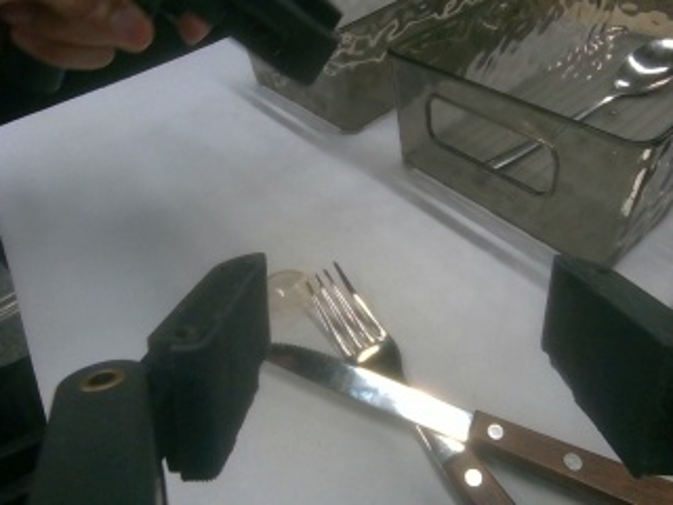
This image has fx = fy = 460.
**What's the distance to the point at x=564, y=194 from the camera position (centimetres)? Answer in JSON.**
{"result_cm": 20.5}

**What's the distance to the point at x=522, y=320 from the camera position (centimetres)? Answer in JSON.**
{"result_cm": 20.9}

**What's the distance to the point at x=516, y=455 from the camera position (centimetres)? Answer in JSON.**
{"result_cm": 16.0}

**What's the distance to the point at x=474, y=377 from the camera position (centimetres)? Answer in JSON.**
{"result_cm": 19.5}

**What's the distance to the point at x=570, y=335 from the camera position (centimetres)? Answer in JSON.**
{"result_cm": 8.8}

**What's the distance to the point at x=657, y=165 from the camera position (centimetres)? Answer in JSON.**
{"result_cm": 17.7}

